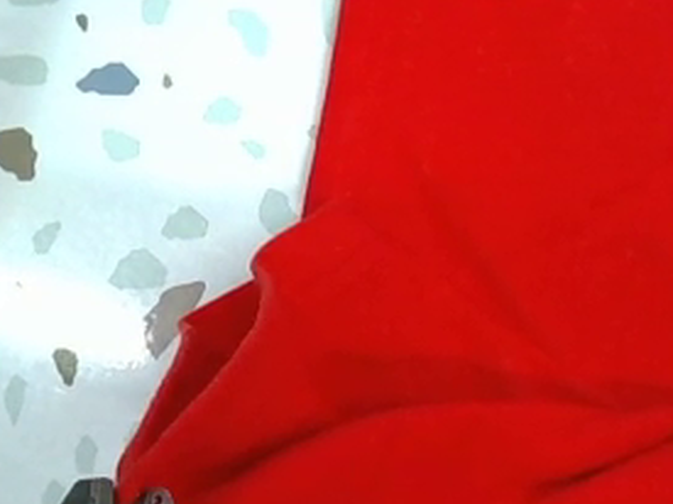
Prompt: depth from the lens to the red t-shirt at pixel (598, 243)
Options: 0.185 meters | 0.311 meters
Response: 0.311 meters

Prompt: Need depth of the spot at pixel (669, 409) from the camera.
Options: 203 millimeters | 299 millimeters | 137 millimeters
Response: 299 millimeters

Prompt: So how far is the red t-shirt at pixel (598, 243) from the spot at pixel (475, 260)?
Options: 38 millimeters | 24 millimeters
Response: 38 millimeters

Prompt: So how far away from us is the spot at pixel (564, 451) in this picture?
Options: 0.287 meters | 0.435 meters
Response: 0.287 meters

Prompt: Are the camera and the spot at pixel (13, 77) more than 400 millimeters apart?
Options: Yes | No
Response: No

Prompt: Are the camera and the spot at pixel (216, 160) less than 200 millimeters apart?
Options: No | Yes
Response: No

